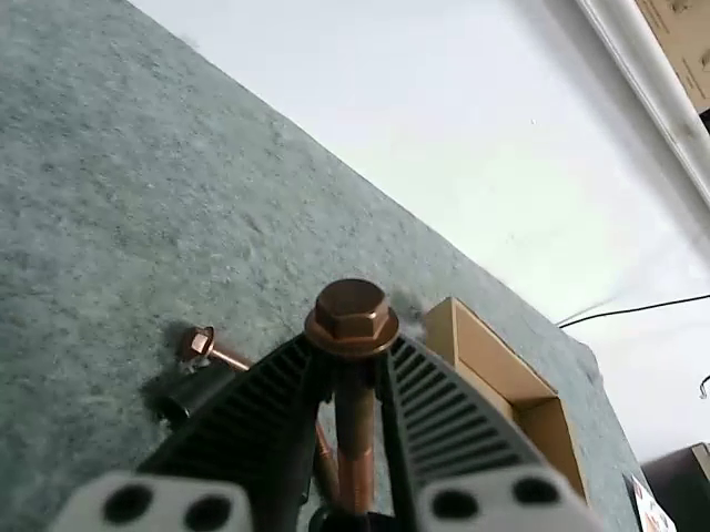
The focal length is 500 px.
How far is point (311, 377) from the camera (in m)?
0.11
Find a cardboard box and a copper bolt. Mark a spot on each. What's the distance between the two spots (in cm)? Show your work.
Cardboard box: at (538, 418), depth ~ 45.1 cm
Copper bolt: at (353, 324), depth ~ 11.1 cm
Gap in the image plane ~ 20.7 cm
Depth gap = 45.1 - 11.1 = 34.0 cm
Distance = sqrt(gap in the image plane**2 + depth gap**2) = sqrt(20.7**2 + 34.0**2) = 39.8 cm
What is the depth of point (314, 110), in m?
0.46
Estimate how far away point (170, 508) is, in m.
0.07
